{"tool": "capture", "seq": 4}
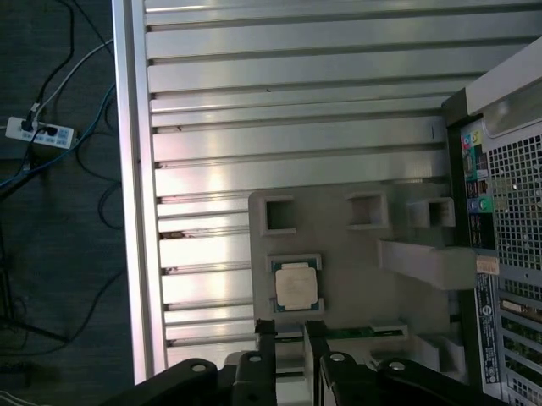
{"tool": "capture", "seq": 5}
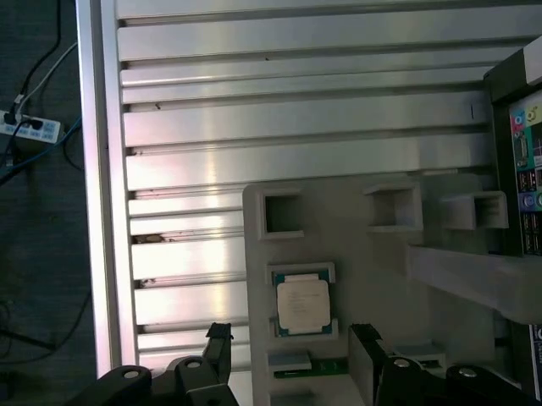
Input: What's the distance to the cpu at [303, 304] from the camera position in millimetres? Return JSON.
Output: {"answer_mm": 278}
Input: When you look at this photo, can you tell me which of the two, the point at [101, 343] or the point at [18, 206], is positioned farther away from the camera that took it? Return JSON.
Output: {"answer": "point at [18, 206]"}
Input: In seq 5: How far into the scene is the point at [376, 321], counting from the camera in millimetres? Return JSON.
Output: {"answer_mm": 294}
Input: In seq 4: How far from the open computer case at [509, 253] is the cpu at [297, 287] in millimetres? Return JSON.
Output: {"answer_mm": 202}
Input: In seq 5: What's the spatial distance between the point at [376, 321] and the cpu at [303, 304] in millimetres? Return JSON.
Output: {"answer_mm": 71}
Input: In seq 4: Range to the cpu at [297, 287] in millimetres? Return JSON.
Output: {"answer_mm": 353}
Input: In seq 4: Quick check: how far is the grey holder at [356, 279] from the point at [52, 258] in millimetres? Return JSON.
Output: {"answer_mm": 1194}
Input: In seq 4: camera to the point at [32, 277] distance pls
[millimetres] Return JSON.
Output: {"answer_mm": 1177}
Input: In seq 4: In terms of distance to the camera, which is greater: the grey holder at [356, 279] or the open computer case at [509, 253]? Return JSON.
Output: {"answer": "grey holder"}
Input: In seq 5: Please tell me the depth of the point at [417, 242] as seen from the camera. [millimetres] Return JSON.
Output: {"answer_mm": 298}
